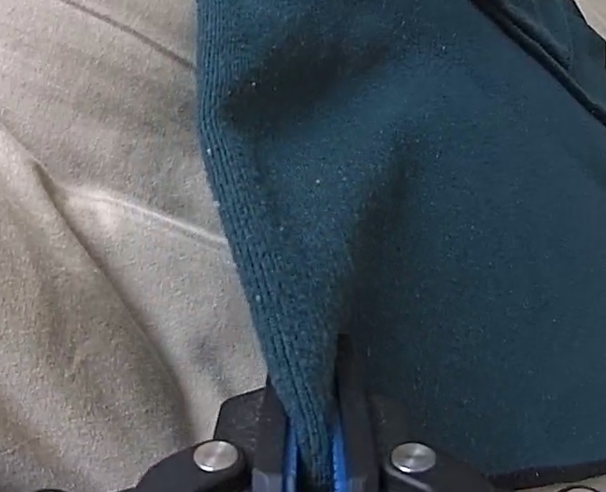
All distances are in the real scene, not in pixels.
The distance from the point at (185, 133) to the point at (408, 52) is 16 centimetres.
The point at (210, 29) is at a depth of 19 centimetres.
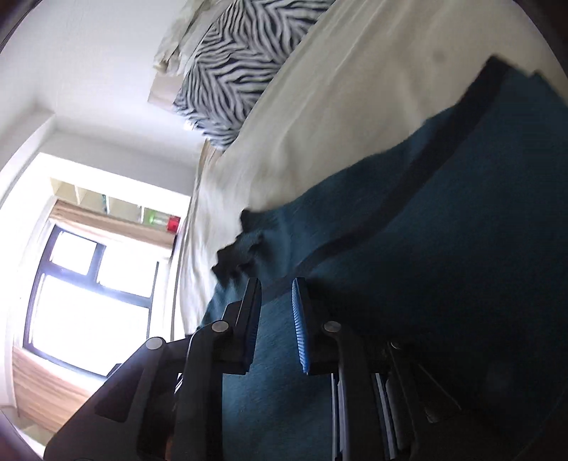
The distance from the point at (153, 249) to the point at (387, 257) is 247 centimetres.
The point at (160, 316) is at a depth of 190 centimetres.
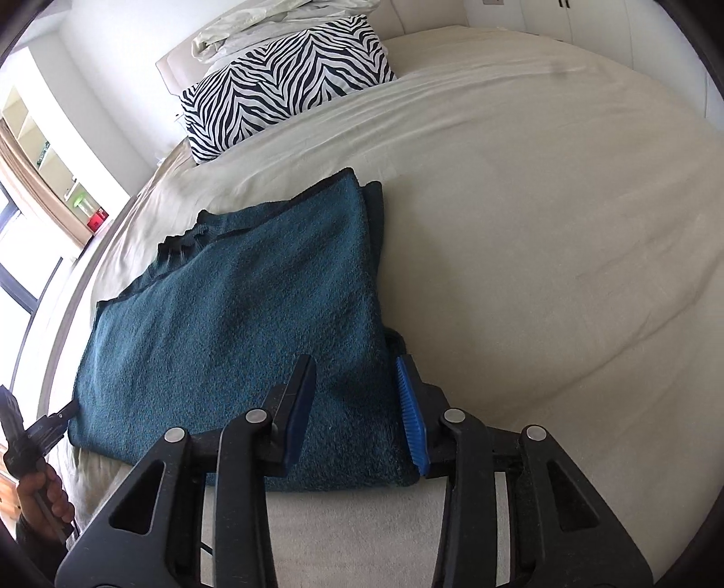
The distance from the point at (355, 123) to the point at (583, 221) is 33 centimetres.
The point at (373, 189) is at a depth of 22 centimetres.
